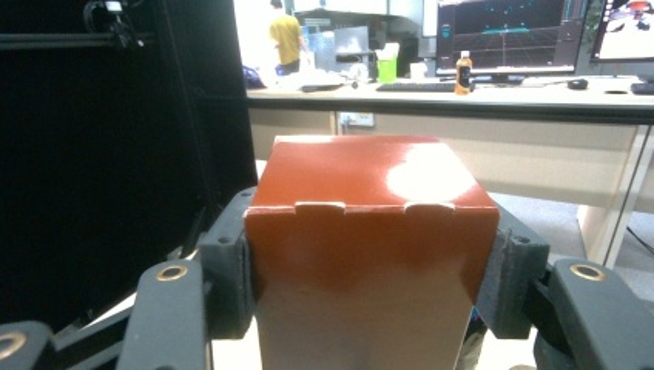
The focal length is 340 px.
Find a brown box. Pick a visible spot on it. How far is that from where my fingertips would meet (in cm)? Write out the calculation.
Where the fingertips would meet: at (353, 205), depth ~ 11.2 cm
Brown box: at (370, 215), depth ~ 7.3 cm
Ahead = object depth - fingertip depth = 7.3 - 11.2 = -3.9 cm
Right of the fingertips ~ 0.1 cm
Down from the fingertips ~ 0.0 cm
Straight-line distance = sqrt(ahead**2 + right**2 + down**2) = sqrt((-3.9)**2 + 0.1**2 + 0.0**2) = 3.9 cm
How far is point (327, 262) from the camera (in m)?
0.077
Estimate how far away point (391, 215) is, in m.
0.073
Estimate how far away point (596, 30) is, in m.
1.339
